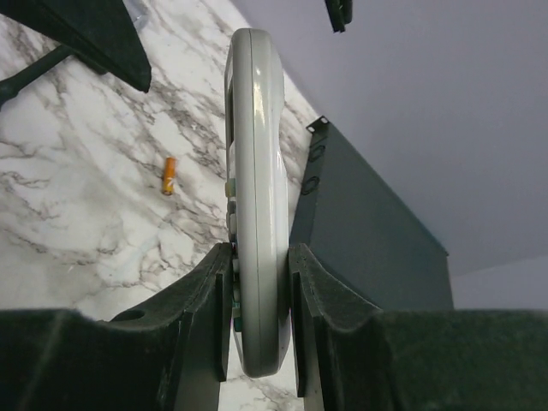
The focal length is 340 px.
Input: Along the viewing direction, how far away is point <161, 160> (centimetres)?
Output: Approx. 37cm
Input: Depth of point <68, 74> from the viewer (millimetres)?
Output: Approx. 328mm
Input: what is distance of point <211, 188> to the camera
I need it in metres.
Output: Approx. 0.40m
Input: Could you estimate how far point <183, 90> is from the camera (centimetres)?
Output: Approx. 43cm
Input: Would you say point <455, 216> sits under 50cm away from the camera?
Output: No
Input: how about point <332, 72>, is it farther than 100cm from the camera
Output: No
